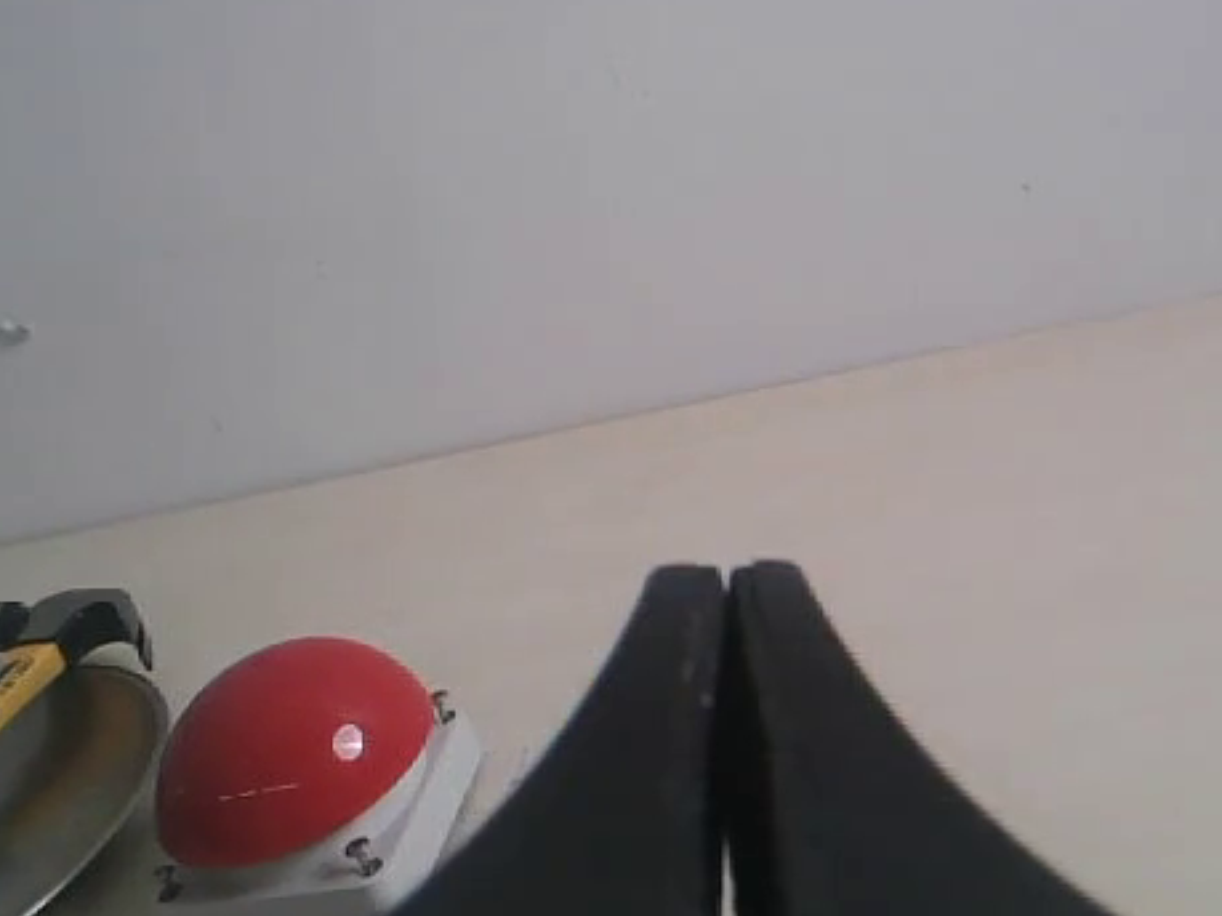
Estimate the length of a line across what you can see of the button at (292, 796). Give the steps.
Actual size ≈ 9.9 cm
Edges: (152, 803), (473, 787)
Size in the image = √((473 - 152)² + (803 - 787)²) = 321 px
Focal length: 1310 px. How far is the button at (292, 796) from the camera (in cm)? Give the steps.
Depth = focal length · actual size / size in the image = 1310 · 9.9 / 321 = 40.4 cm
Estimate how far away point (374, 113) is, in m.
0.644
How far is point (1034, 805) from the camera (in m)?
0.390
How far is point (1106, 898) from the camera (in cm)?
35.4
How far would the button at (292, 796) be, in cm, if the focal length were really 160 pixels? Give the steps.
Depth = focal length · actual size / size in the image = 160 · 9.9 / 321 = 4.9 cm
